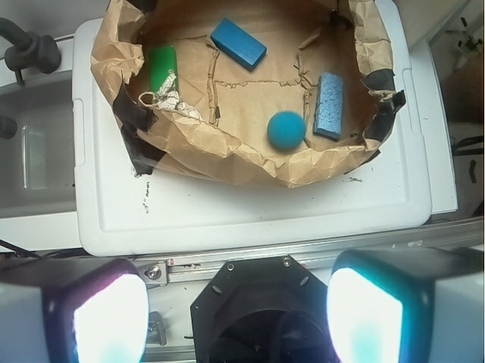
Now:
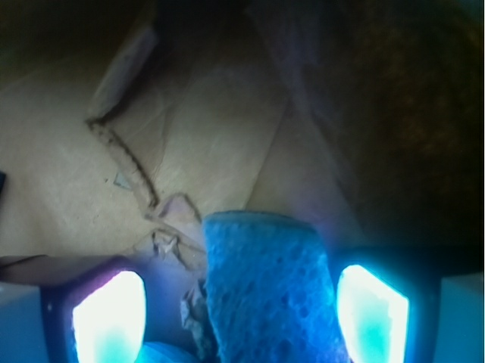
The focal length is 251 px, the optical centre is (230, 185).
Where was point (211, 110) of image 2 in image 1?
[321, 56]
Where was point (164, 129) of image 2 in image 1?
[309, 56]
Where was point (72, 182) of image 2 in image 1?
[283, 61]
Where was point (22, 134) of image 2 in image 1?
[273, 45]
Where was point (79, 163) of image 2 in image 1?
[286, 57]
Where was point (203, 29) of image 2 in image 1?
[326, 36]
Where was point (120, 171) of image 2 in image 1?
[296, 62]
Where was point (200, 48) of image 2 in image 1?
[324, 41]
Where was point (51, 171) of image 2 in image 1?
[279, 57]
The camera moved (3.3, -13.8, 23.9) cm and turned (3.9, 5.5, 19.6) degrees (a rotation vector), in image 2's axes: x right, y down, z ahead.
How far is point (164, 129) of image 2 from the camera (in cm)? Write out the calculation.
In image 1: (309, 56)
Lens distortion: small
Corrected for the turn = (309, 56) rotated by (-3.9, -5.5, -19.6) degrees = (239, 65)
Shift in x = 239 - 164 = 75 px
Pixels from centre = 239 - 230 = 9 px
Depth = (focal length * move right - pixels from centre * move ahead) / shift = (251 * 3.3 - 9 * 23.9) / 75 = (828.3 - 215.1) / 75 = 613.2 / 75 = 8.2 cm
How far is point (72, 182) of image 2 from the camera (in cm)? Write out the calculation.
In image 1: (283, 61)
Lens distortion: too large to triangulate
Depth: about 7.3 cm
